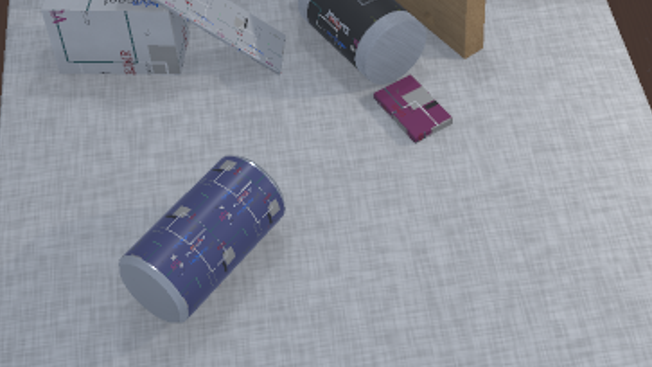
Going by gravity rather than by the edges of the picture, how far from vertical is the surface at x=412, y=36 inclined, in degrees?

0

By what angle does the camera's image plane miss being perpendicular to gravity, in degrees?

39

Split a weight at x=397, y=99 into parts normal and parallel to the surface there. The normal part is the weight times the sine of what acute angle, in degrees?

89

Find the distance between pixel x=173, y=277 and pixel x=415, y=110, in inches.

11

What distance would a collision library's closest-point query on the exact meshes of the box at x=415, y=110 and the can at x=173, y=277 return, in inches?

5

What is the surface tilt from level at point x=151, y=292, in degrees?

90

